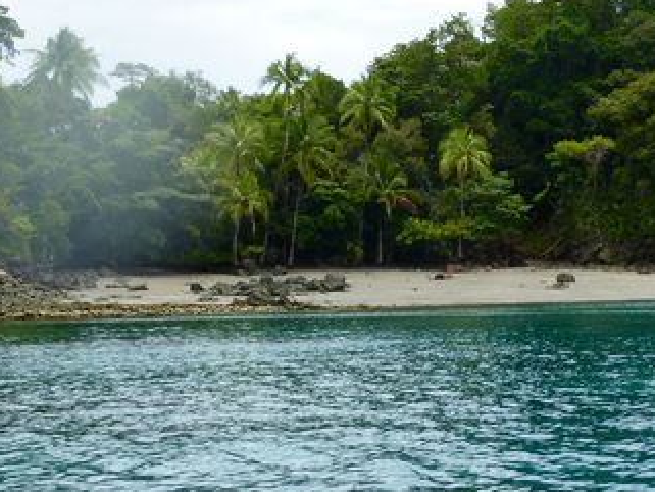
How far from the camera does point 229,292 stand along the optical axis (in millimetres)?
74842

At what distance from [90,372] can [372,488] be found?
2085 cm

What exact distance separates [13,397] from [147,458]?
10735mm

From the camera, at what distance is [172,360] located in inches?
1559

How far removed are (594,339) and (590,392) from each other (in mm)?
14796

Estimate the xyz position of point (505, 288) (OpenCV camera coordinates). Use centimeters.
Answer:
(1277, 309, 7674)

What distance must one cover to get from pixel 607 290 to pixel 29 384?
4838cm

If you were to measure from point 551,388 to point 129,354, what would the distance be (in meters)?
19.1

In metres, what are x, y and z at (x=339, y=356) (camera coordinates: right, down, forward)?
(0.45, 3.98, 38.92)

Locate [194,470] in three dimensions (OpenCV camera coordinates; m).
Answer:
(-2.35, 4.01, 19.45)

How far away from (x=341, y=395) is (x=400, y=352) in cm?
1134

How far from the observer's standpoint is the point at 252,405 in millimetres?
27761

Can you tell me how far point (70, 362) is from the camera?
39.5 metres

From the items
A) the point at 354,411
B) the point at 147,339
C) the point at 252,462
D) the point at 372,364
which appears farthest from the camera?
the point at 147,339

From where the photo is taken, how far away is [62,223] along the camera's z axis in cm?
8012

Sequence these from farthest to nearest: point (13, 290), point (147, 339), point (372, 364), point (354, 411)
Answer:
point (13, 290)
point (147, 339)
point (372, 364)
point (354, 411)

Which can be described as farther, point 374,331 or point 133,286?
point 133,286

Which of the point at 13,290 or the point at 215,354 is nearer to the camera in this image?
the point at 215,354

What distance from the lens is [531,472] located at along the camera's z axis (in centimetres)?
1787

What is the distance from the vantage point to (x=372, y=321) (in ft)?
187

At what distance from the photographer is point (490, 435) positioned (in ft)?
71.0

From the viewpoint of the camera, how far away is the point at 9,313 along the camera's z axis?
64293mm
